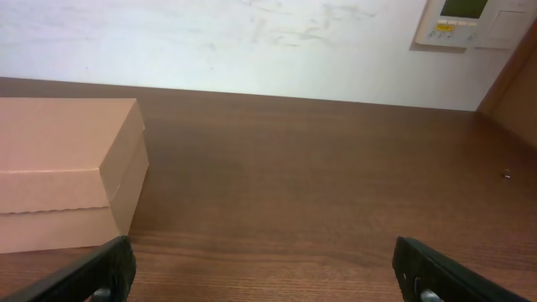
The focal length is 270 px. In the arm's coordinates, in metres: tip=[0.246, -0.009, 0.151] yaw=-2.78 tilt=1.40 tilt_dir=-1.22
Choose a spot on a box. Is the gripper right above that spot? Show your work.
Box: pixel (73, 155)
Spot straight below the gripper: below the image
Error right in the image ≈ -0.157 m
Error up in the image ≈ 0.122 m
Image right, in the arm's axes = (cos(yaw), sin(yaw)) = (cos(-2.78), sin(-2.78)) = (-0.935, -0.354)
Image up, in the arm's axes = (-sin(yaw), cos(yaw)) = (0.354, -0.935)
Move = error right · image right + error up · image up = -0.157 · (-0.935, -0.354) + 0.122 · (0.354, -0.935) = (0.190, -0.058) m
New position = tip + move = (0.246, -0.009) + (0.190, -0.058) = (0.436, -0.067) m
Length of the move = √(0.190² + (-0.058)²) = 0.199 m
Lined up (within 0.02 m)? 0.199 ≥ 0.02, so no
